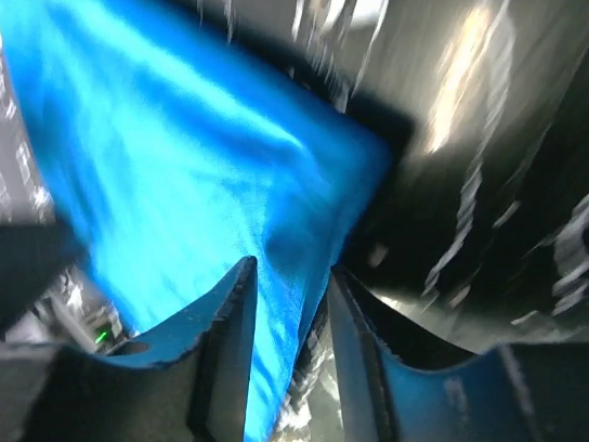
In this picture, how far from the camera is pixel (x=410, y=283)? Tell me briefly. Looks like 13.1 centimeters.
Identify the one closer to the camera: pixel (x=244, y=198) or pixel (x=134, y=242). Answer in a sentence. The closer one is pixel (x=244, y=198).
Find the depth of pixel (x=508, y=1). Tell me briefly. Close to 8.4 centimeters.
Is pixel (x=287, y=192) out past 30 centimeters from the camera? no
Tell me how far into the scene pixel (x=410, y=366) sits, measured from the camera. Tell me briefly. 6.2 centimeters.
